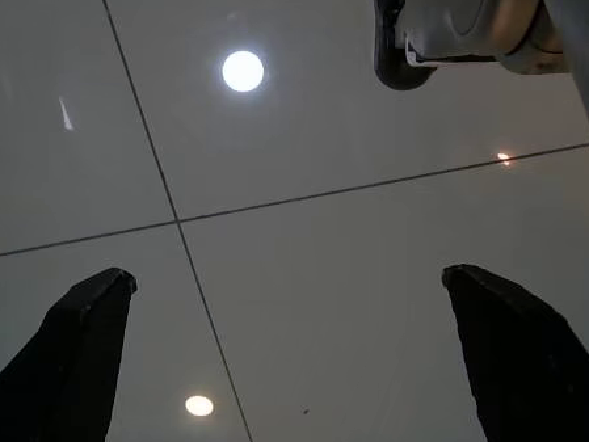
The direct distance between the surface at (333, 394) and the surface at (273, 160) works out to 39.7 cm.
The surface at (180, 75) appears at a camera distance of 59.6 cm.
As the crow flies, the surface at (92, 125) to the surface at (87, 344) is 59.8 cm.
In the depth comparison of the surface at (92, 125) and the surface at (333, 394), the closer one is the surface at (92, 125).
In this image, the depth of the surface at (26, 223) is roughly 68.2 cm.
